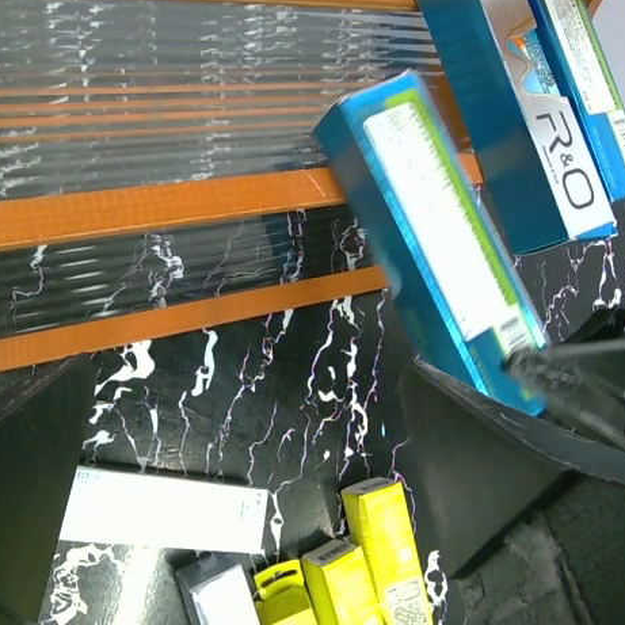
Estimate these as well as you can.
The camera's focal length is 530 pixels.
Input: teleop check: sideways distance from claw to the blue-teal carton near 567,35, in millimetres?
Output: 197mm to the right.
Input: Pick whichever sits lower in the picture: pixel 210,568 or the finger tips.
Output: Pixel 210,568 is lower in the picture.
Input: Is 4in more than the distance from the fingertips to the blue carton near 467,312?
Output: No.
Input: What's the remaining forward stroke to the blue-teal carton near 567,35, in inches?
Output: Estimated 10.4in.
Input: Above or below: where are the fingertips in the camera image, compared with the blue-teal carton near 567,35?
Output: The fingertips appear below the blue-teal carton near 567,35 in the camera image.
